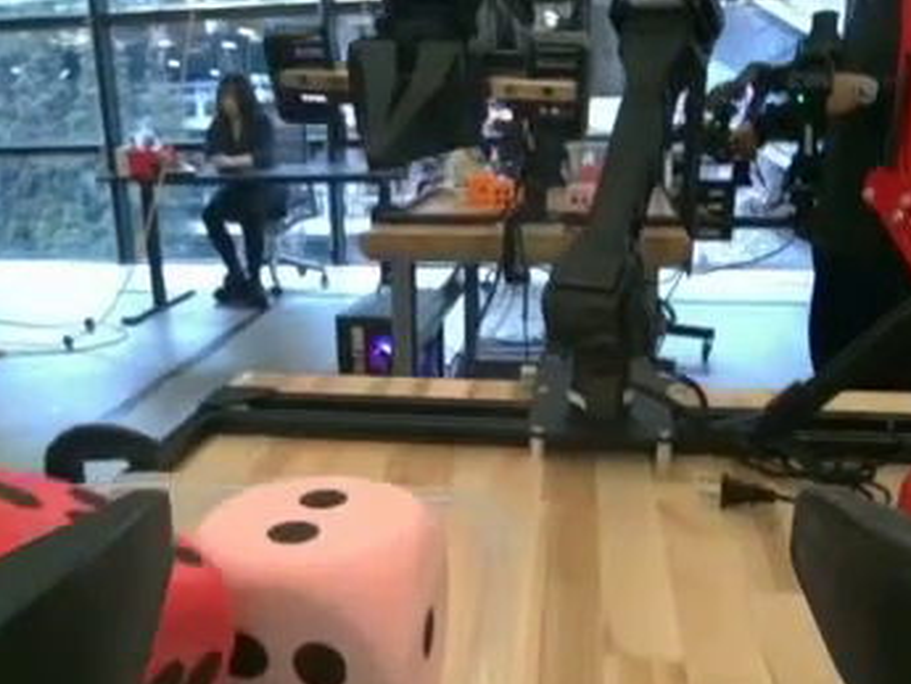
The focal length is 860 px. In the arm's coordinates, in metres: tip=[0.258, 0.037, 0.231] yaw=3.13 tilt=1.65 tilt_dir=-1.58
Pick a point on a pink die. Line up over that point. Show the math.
Pink die: at (326, 542)
Where the gripper would land: below the picture
Gap right in the picture: about -0.042 m
Gap up in the picture: about 0.149 m
Picture right, in the arm's axes = (cos(yaw), sin(yaw)) = (cos(3.13), sin(3.13)) = (-1.000, 0.012)
Picture up, in the arm's axes = (-sin(yaw), cos(yaw)) = (-0.012, -1.000)
Move = gap right * picture right + gap up * picture up = -0.042 * (-1.000, 0.012) + 0.149 * (-0.012, -1.000) = (0.040, -0.150) m
New position = tip + move = (0.258, 0.037) + (0.040, -0.150) = (0.298, -0.113) m
Length of the move = sqrt(0.040^2 + (-0.150)^2) = 0.155 m
Lined up before the move (within 0.02 m)? 0.155 >= 0.02, so no
